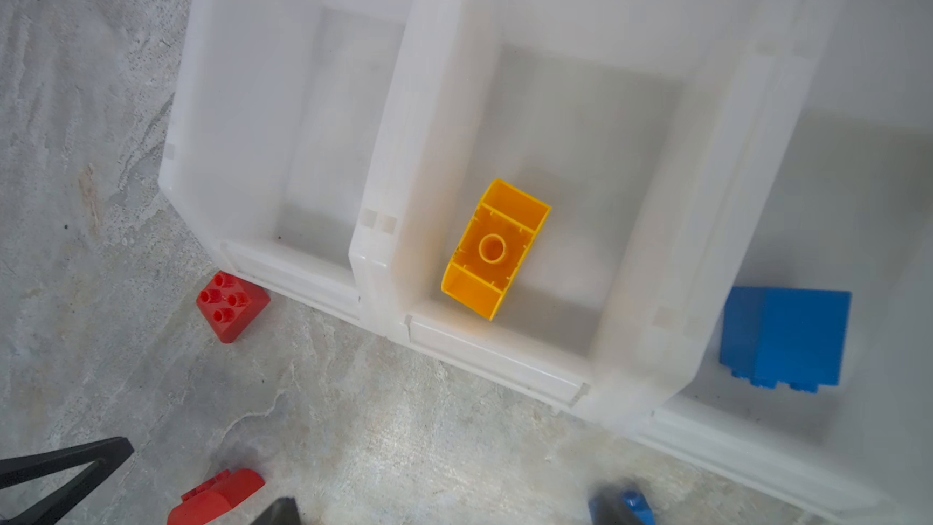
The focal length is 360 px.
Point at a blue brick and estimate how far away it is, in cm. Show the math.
Location: (785, 334)
Edge pixels: (779, 383), (788, 288)
Apparent size = √((788 − 779)² + (383 − 288)²) = 95 px
Real size ≈ 3.9 cm
Depth = focal length × real size / apparent size = 360 × 3.9 / 95 = 14.8 cm
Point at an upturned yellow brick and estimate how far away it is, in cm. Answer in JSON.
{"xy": [494, 248], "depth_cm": 17.9}
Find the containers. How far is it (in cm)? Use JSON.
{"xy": [382, 223], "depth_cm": 15.3}
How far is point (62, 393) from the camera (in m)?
0.321
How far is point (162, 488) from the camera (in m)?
0.298
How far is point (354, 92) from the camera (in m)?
0.234
